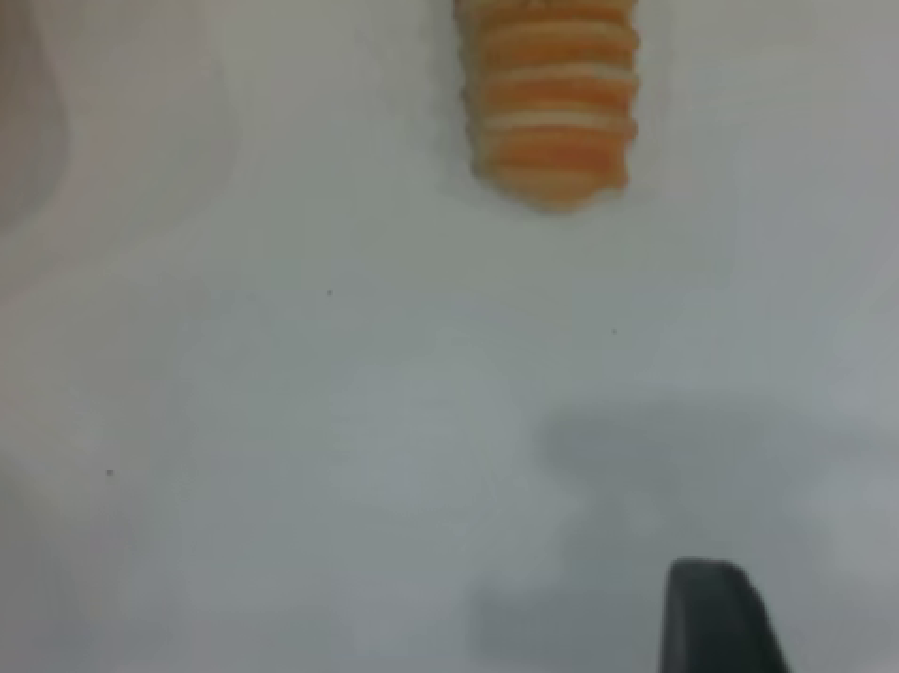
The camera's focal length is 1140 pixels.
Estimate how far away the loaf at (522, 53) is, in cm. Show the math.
True size ~ 6.1 cm
Edge pixels: (461, 55), (634, 51)
Size in the image = sqrt((634 - 461)**2 + (55 - 51)**2) = 173 px
Distance = focal length * true size / size in the image = 1140 * 6.1 / 173 = 40.2 cm
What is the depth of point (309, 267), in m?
0.429
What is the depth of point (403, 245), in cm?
42.9
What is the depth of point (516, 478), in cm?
42.2
